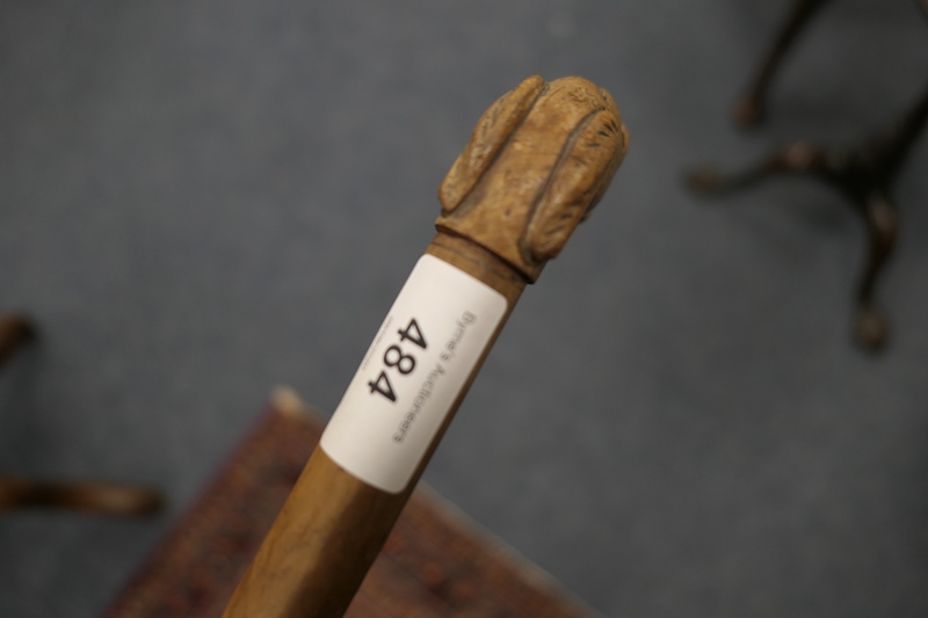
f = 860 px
Estimate the distance from the camera to the point at [361, 442].
[A] 30.0 centimetres [B] 45.5 centimetres [C] 69.1 centimetres [D] 19.8 centimetres
D

Please estimate how far the carved wooden knob located at [535, 171] lies from the walking cane located at [439, 336].
[A] 7.7 centimetres [B] 4.4 centimetres
B

Tell me the distance between the camera and the carved wooden knob.
[A] 28.3 centimetres [B] 13.7 centimetres [C] 19.7 centimetres [D] 40.8 centimetres
C

Please tell me the depth of the walking cane as seen from the camera.
[A] 19.4 centimetres [B] 11.9 centimetres
A

